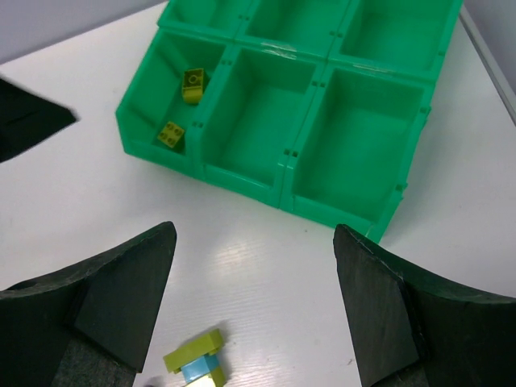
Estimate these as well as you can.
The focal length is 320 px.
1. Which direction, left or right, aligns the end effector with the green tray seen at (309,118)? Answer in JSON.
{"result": "right"}
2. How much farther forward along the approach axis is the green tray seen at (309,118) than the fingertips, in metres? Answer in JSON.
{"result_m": 0.208}
